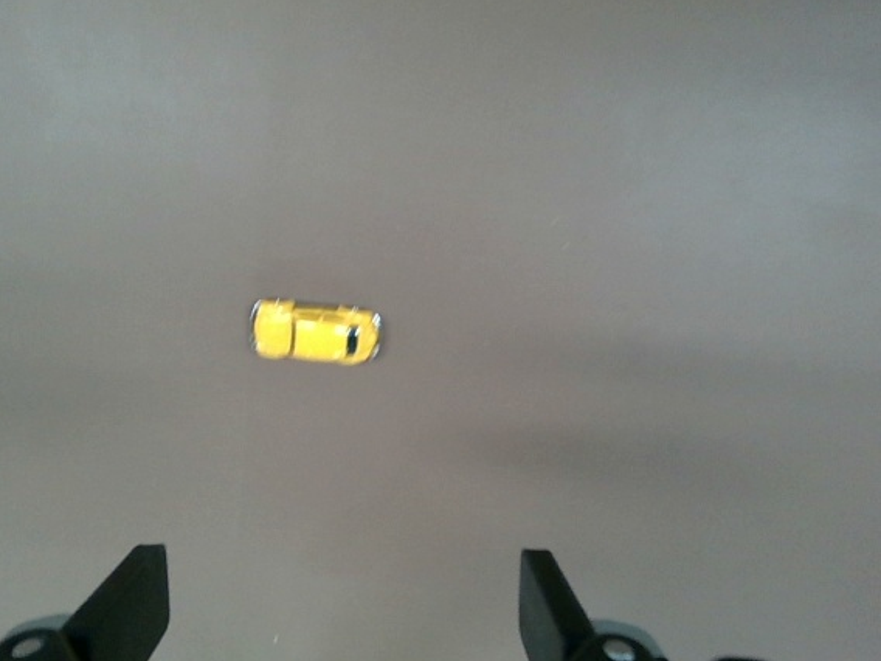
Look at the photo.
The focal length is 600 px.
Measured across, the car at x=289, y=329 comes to 4.8 centimeters.
